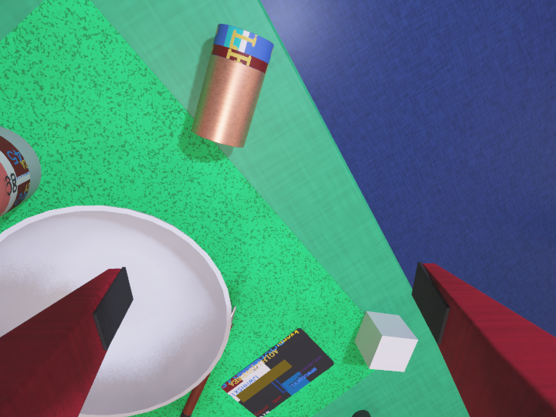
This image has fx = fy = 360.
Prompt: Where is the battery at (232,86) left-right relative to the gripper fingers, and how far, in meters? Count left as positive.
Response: 0.022

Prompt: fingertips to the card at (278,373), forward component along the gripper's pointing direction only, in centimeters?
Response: 11.2

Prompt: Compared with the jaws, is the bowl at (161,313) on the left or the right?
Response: left

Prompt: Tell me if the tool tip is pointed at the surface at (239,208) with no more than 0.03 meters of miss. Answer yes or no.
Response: no

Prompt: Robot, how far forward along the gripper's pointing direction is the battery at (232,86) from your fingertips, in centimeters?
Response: 10.3

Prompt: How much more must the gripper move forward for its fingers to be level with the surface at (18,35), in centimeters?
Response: 12.1

